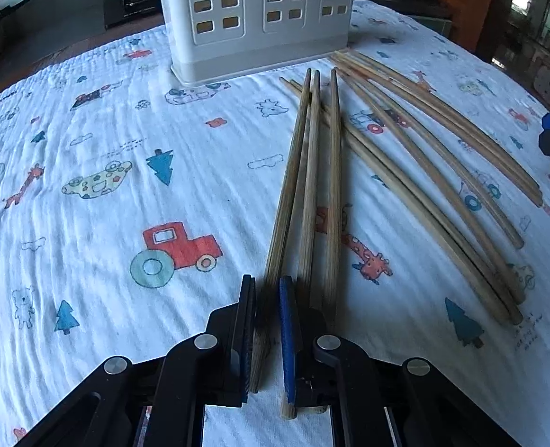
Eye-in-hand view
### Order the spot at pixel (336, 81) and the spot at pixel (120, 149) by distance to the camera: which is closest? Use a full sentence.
Between the spot at pixel (336, 81) and the spot at pixel (120, 149), the one more in the foreground is the spot at pixel (120, 149).

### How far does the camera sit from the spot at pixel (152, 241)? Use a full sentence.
The spot at pixel (152, 241) has a depth from the camera of 5.6 inches.

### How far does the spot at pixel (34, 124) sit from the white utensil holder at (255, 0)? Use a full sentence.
As the crow flies, the white utensil holder at (255, 0) to the spot at pixel (34, 124) is 9.7 inches.

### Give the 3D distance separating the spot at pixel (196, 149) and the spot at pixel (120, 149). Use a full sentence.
Going straight from the spot at pixel (196, 149) to the spot at pixel (120, 149) covers 2.3 inches.

